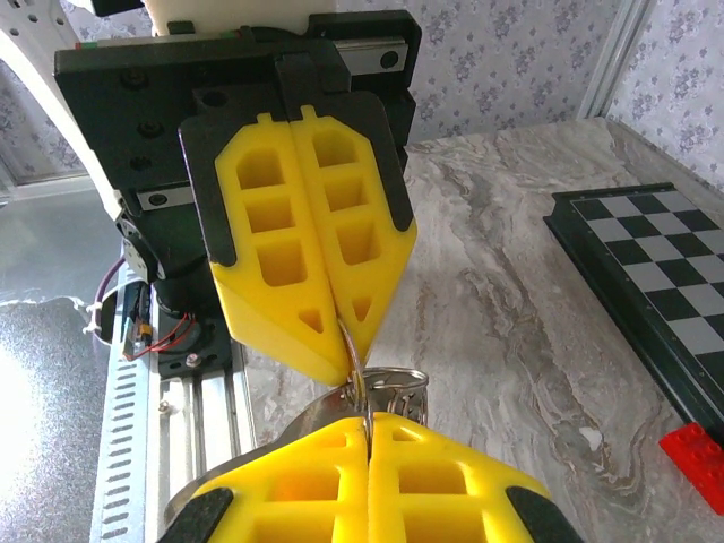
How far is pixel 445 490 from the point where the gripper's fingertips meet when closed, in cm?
2.4

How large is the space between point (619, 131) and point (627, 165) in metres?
0.119

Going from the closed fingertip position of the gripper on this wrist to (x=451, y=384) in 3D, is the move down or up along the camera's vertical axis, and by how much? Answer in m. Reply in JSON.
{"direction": "down", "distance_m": 0.074}

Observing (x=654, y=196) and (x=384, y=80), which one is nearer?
(x=384, y=80)

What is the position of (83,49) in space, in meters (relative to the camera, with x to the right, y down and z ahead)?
(-0.072, -0.057, 0.112)

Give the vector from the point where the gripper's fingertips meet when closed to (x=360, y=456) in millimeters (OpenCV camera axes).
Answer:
(-2, -5, -20)

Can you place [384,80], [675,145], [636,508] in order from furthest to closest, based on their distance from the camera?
[675,145], [636,508], [384,80]

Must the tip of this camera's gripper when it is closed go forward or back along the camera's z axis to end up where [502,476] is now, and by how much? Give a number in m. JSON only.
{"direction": "back", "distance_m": 0.027}

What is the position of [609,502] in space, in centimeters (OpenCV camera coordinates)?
(20.1, 18.9, 35.7)

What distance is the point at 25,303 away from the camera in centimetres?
48.9

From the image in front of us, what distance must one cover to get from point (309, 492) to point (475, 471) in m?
0.028

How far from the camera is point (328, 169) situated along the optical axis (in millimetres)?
111

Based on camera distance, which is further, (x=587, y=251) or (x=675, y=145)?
(x=675, y=145)

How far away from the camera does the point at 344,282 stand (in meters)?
0.105

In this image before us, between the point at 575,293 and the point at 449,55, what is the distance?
17.41 inches

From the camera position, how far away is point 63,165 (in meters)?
0.660

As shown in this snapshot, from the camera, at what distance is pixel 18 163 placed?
2.099 ft

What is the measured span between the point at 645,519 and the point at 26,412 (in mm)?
542

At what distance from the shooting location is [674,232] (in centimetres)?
53.1

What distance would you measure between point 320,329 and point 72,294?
0.511 meters

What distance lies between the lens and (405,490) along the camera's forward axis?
7.2 centimetres

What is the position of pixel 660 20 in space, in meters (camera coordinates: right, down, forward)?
(0.490, -0.415, 0.723)

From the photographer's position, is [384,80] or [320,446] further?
[384,80]

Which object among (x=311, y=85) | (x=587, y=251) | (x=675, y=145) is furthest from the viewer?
(x=675, y=145)

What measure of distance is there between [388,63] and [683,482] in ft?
1.390

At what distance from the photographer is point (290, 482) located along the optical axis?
0.072 m

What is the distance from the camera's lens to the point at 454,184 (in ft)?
2.169
